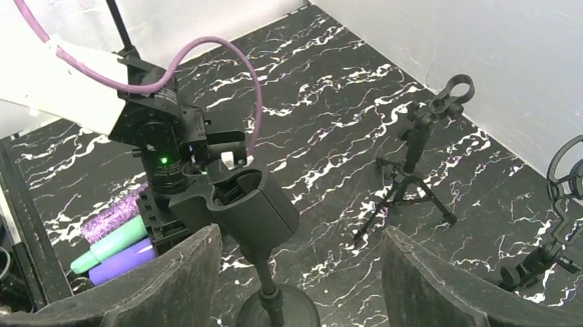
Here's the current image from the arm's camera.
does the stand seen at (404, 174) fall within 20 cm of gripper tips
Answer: no
